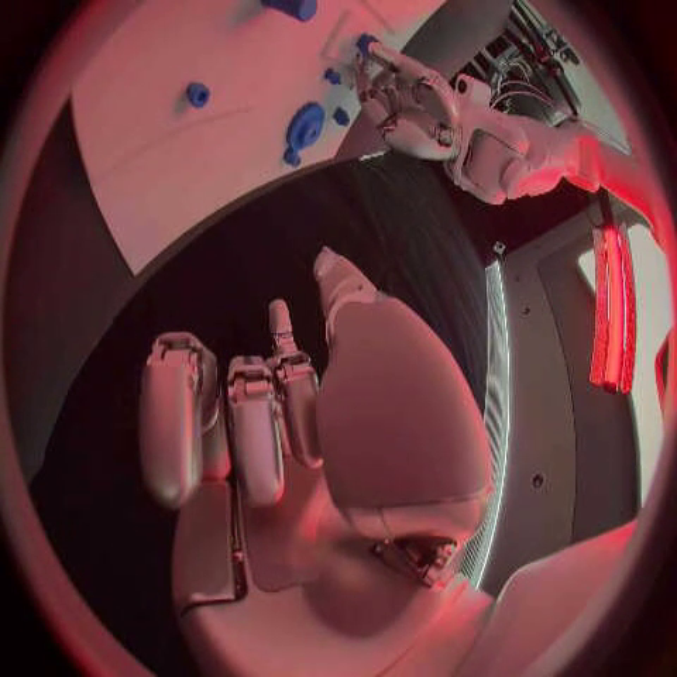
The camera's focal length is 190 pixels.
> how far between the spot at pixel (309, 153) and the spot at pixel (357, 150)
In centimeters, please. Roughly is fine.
roughly 22 centimeters
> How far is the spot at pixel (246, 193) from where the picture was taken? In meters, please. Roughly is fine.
Somewhere near 0.22 meters.
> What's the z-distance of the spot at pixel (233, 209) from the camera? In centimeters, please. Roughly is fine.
About 22 centimeters from the camera.
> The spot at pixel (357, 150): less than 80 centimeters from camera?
yes
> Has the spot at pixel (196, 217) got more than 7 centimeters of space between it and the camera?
yes
